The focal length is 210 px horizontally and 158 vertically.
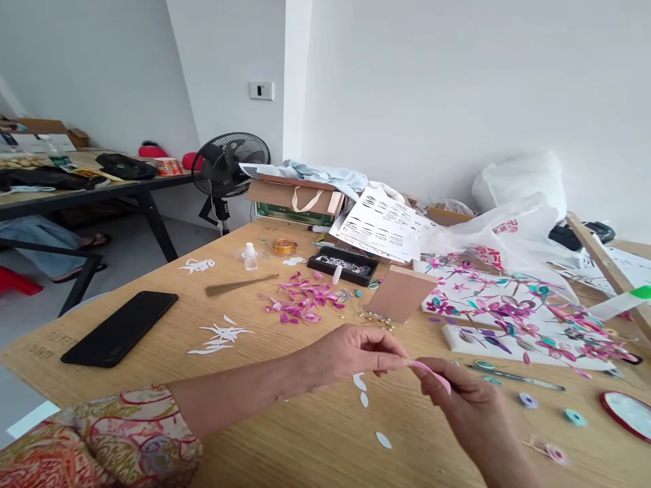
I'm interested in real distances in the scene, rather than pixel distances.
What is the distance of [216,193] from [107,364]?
1.012m

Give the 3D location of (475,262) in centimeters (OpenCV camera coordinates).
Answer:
(43.7, 7.0, 65.8)

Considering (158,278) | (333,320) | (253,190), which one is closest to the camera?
(333,320)

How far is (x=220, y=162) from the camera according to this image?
88.0cm

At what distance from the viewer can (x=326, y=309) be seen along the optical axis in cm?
42.7

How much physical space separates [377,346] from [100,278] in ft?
6.499

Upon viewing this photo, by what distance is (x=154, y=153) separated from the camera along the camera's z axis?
1.358 m

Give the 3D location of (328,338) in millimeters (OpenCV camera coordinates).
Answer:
(2, 130, 224)

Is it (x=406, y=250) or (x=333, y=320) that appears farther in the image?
(x=406, y=250)

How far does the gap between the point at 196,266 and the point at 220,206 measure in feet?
2.647

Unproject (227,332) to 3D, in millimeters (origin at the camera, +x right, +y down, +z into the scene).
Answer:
(-170, 201, 355)

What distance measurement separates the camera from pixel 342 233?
0.582m

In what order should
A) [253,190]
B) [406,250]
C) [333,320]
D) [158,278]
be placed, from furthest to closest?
[253,190]
[406,250]
[158,278]
[333,320]

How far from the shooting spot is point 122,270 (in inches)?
53.24

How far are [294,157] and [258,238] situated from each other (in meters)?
0.802

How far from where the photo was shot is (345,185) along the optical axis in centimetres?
65.7

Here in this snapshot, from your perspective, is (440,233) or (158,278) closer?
(158,278)

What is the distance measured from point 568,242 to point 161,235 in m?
1.921

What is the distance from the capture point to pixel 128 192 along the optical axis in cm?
101.9

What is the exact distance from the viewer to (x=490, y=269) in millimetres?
609

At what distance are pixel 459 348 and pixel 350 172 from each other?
0.625 m

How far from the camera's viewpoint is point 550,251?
1.703 ft
